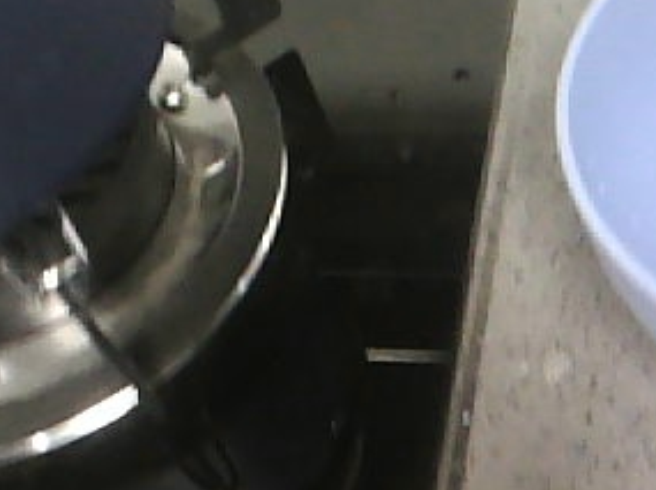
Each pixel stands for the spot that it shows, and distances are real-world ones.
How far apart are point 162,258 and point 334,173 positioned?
0.195 ft

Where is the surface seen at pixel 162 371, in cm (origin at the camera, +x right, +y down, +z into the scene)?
(-4.6, 3.5, 32.1)

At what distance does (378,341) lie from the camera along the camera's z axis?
31.7cm

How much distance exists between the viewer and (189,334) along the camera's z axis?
326 mm

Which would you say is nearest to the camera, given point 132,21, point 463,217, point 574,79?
point 574,79

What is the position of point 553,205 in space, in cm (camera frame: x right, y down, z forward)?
(6.8, -1.2, 33.5)

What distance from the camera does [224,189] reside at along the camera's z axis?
35.6 centimetres

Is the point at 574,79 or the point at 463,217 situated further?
the point at 463,217

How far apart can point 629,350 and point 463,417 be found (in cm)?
4.9

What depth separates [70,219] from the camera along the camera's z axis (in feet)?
1.012

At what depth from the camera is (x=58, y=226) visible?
294 mm

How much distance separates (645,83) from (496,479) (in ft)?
0.368

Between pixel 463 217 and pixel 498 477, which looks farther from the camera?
pixel 463 217

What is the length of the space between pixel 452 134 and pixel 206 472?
130 millimetres

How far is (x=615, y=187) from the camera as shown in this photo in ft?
0.940

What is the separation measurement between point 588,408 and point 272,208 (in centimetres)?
11.5

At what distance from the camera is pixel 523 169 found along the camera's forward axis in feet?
1.138

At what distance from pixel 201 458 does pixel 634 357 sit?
4.75 inches

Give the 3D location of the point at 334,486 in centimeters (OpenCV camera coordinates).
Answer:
(0.2, 6.3, 29.3)

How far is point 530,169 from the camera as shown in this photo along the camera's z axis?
0.346 meters

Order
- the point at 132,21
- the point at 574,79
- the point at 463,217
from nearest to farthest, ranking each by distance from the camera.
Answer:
the point at 574,79 < the point at 132,21 < the point at 463,217

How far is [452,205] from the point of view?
0.339 m
